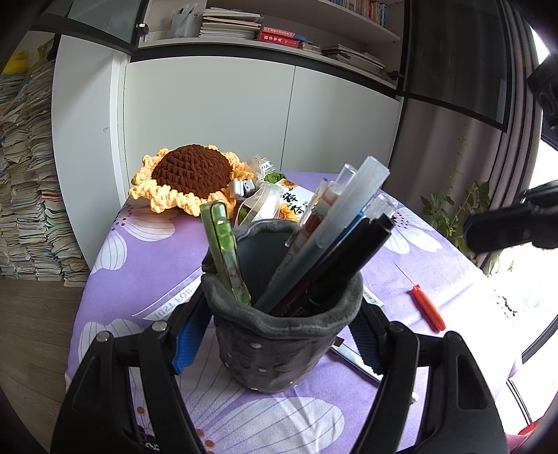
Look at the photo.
Query: For this image, determine the depth of the spot at (223, 396). Roughly is fine.
Result: 11 cm
Query: Estimate the distance between the camera and the spot at (155, 207). Roughly is fine.
Result: 24 cm
Query: What is the distance between the camera and the spot at (209, 270)? Roughly is fine.
Result: 9 cm
Query: Depth estimate for the spot at (133, 316), please. Roughly is fine.
Result: 14 cm
Query: What distance separates the spot at (271, 262) from the camera? Roughly is fine.
Result: 12 cm
